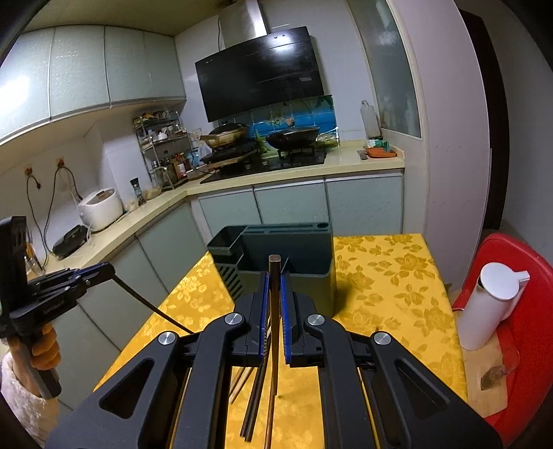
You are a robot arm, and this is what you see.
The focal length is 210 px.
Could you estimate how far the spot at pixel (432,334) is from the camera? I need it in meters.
I'd say 0.248 meters.

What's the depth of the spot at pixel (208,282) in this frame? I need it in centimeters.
Somewhere near 53.2 centimeters.

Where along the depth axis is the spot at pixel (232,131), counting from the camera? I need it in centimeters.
It's 116.0 centimeters away.

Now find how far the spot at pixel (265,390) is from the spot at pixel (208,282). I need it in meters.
0.340 meters or so.

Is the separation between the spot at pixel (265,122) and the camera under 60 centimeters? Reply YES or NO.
NO

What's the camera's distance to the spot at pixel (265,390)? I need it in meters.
About 0.250 meters from the camera.

